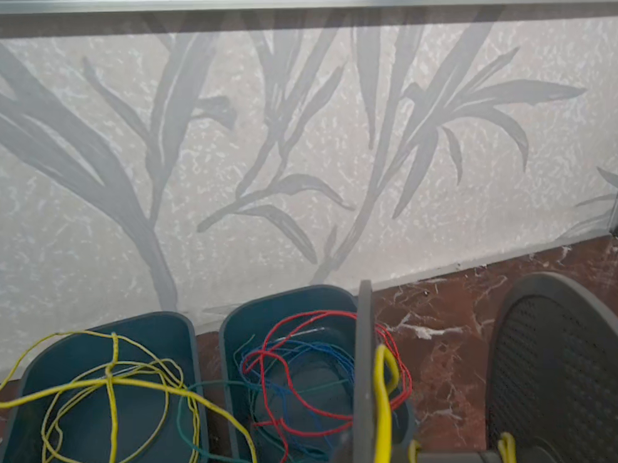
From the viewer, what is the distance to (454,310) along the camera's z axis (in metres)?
0.587

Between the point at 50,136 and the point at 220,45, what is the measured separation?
19.9 centimetres

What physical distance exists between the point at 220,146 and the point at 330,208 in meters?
0.169

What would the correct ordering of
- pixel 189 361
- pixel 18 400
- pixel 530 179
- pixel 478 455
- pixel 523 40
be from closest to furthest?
1. pixel 478 455
2. pixel 18 400
3. pixel 189 361
4. pixel 523 40
5. pixel 530 179

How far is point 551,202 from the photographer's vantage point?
0.700 m

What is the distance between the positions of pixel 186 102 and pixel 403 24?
0.276 meters

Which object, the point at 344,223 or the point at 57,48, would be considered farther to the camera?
the point at 344,223

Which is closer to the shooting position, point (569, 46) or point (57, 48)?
point (57, 48)

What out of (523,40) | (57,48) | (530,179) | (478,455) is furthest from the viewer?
(530,179)

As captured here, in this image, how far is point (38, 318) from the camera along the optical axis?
58.5 cm

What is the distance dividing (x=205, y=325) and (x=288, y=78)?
34.7cm

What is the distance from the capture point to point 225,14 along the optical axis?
1.547 feet

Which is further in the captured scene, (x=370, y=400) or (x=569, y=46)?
(x=569, y=46)

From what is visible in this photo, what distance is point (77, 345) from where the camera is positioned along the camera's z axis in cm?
51.8

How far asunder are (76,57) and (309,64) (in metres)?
0.239

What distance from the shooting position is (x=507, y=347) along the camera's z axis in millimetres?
159

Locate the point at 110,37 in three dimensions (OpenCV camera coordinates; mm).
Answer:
(-195, -184, 461)

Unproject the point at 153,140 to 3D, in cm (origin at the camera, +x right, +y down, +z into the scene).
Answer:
(-17.3, -9.8, 51.6)

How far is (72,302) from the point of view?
585mm

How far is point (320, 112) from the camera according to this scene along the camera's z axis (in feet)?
1.778

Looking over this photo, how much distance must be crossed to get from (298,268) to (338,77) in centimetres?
26.2

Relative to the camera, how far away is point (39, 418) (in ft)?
1.533

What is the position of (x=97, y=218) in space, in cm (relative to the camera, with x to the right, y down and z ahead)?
(-24.4, -1.4, 54.4)
